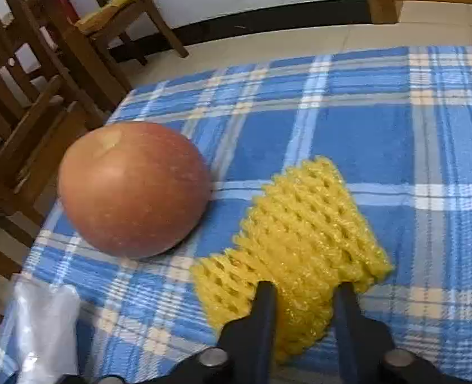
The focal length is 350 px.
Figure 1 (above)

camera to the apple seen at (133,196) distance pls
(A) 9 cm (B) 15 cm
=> B
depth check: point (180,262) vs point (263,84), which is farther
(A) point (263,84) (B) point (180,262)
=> A
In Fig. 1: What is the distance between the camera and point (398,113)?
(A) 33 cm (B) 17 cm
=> B
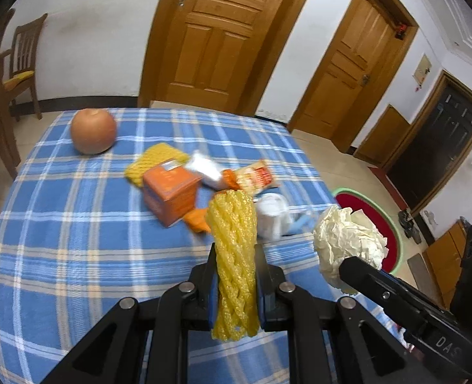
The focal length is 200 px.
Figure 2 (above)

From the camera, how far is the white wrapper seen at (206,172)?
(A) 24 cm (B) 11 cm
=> A
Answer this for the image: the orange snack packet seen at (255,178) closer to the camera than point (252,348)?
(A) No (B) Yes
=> A
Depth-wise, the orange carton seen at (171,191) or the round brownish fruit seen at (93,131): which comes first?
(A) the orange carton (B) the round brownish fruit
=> A
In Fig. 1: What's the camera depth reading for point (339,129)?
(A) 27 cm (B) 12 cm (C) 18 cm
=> C
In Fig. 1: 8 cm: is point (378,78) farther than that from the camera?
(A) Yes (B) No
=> A
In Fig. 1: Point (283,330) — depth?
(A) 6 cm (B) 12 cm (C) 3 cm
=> B
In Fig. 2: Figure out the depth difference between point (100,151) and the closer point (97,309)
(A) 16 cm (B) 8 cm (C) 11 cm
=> C
